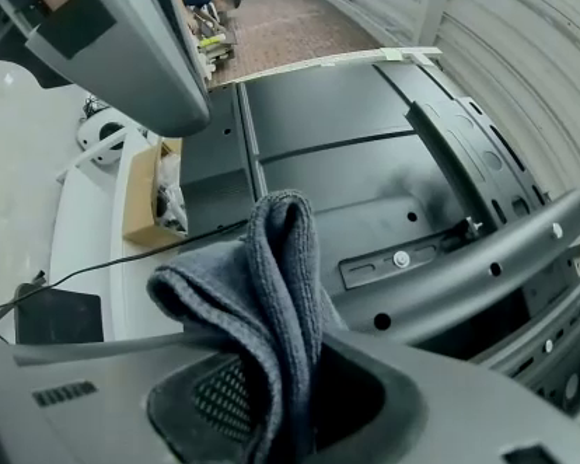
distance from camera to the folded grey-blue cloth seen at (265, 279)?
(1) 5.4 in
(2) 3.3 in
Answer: (2) 3.3 in
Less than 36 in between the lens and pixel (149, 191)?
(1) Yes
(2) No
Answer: (1) Yes
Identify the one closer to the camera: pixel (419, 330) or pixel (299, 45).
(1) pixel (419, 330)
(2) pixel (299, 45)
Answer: (1) pixel (419, 330)
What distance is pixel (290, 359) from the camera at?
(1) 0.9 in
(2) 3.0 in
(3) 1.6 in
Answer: (2) 3.0 in
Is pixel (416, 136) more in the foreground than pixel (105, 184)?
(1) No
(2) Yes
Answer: (2) Yes
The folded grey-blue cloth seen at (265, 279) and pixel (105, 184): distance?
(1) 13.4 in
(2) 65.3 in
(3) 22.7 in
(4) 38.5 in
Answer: (2) 65.3 in
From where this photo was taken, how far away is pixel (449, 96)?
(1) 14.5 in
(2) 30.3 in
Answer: (1) 14.5 in
